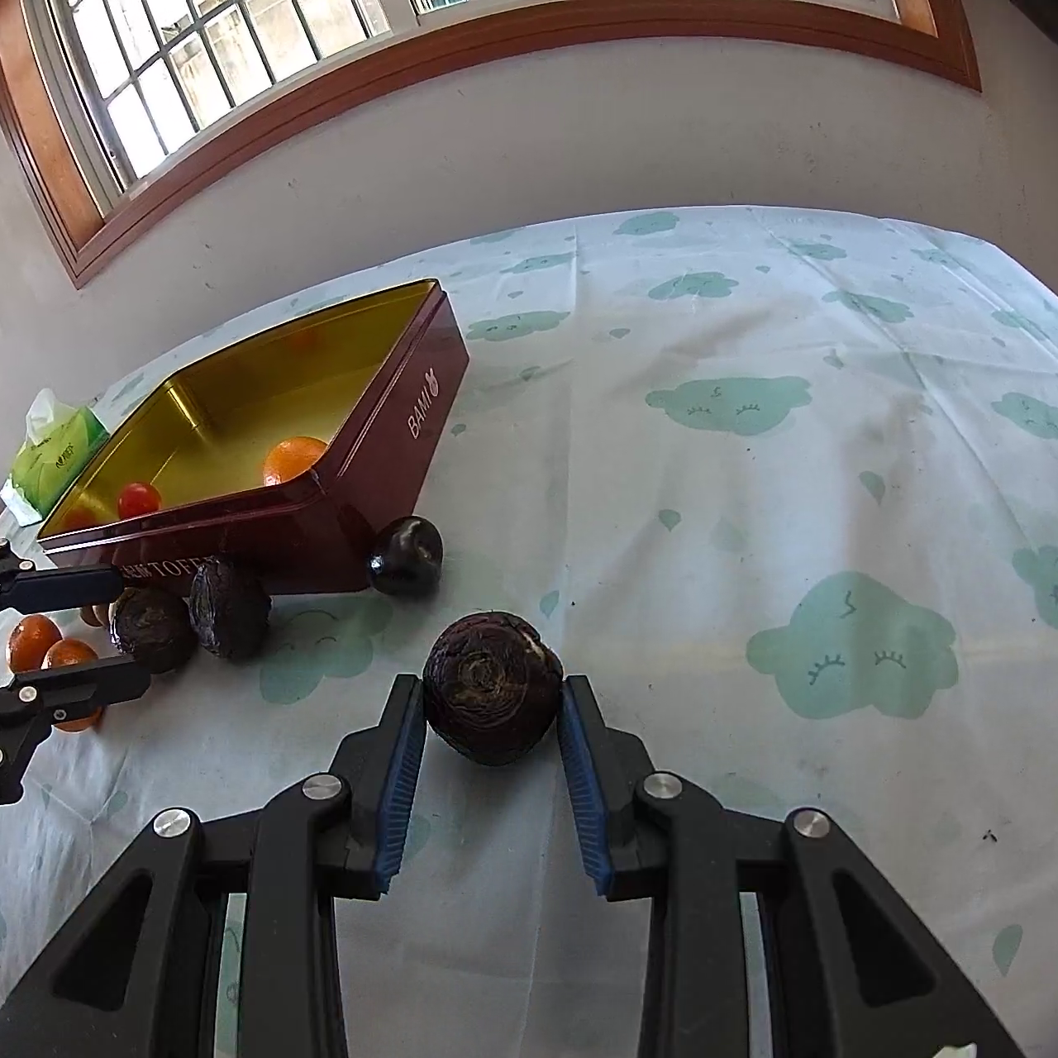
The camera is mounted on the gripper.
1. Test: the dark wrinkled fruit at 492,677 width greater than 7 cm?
No
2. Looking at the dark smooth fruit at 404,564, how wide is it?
2.4 cm
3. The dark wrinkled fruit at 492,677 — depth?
11.2 cm
